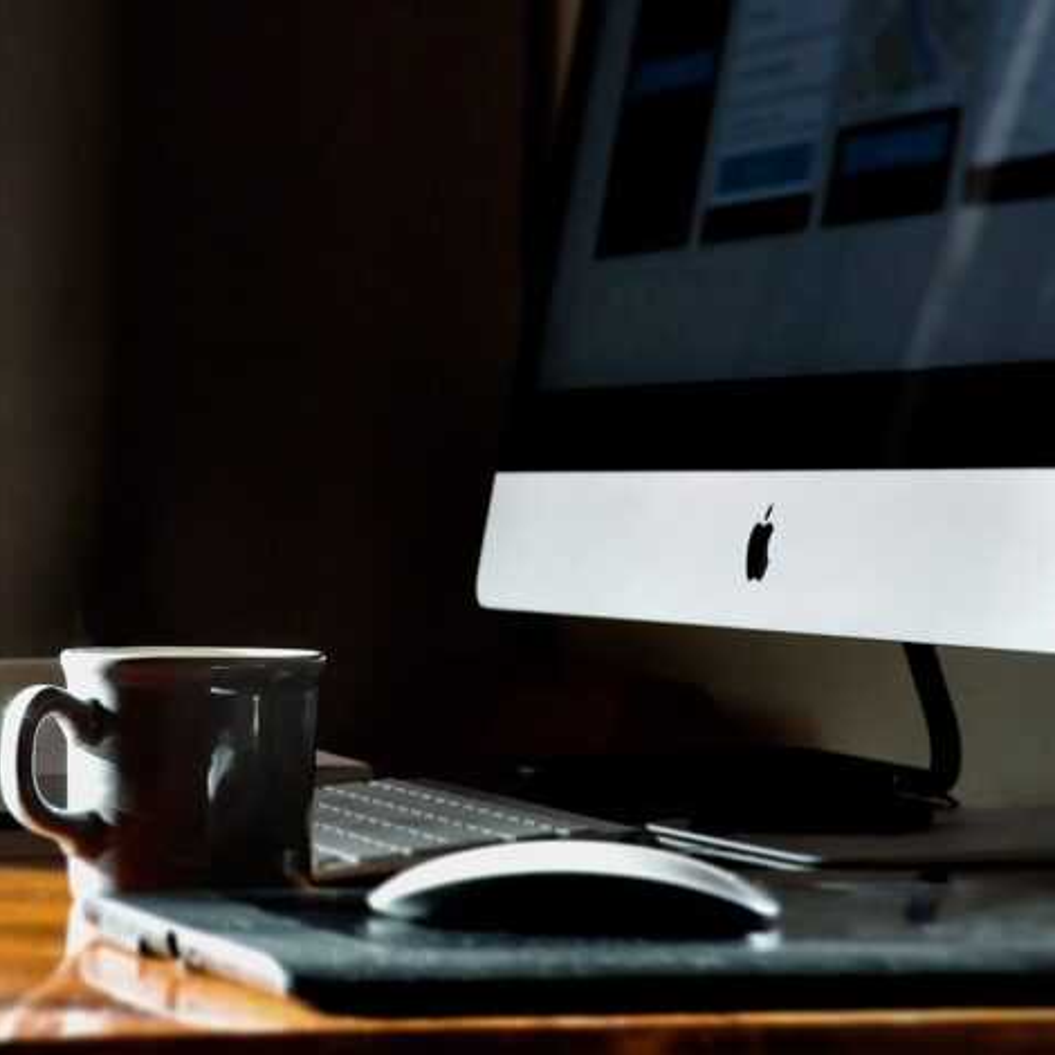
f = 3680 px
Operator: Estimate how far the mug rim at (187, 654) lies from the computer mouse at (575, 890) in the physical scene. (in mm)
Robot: 217mm
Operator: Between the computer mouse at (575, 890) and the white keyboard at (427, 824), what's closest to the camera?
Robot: the computer mouse
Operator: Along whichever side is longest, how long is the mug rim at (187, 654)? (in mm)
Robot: 91mm
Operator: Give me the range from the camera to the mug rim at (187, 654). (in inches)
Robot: 49.9in
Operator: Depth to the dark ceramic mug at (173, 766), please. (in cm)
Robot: 123.7cm
